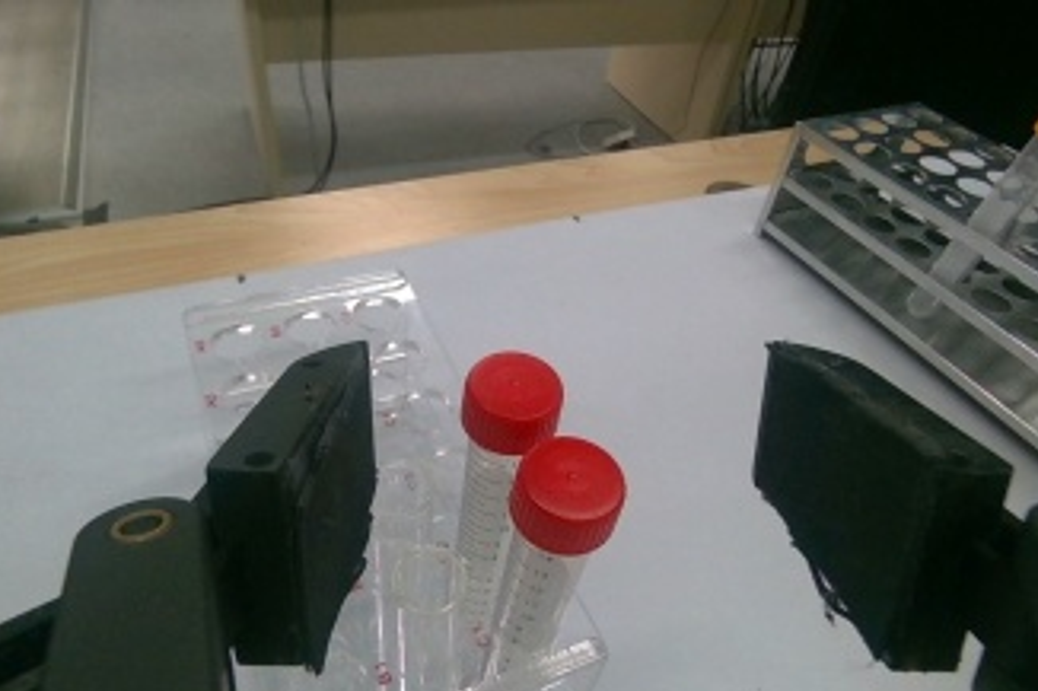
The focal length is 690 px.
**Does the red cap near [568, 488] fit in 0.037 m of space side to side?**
Yes

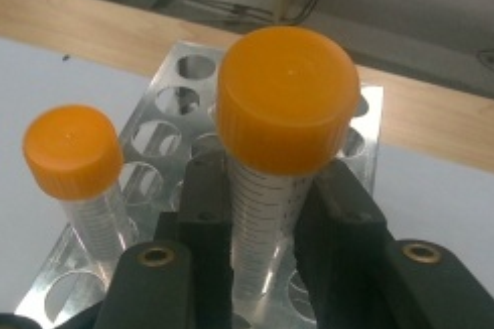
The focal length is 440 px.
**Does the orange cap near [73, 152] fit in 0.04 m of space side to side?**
Yes

